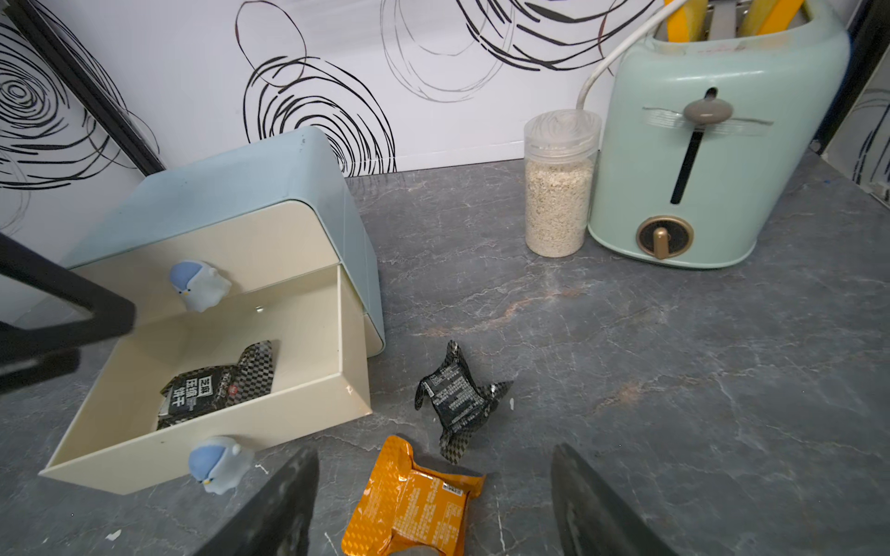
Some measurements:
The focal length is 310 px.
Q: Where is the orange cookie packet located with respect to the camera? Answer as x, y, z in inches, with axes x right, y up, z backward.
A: -0.6, -5.5, -7.8
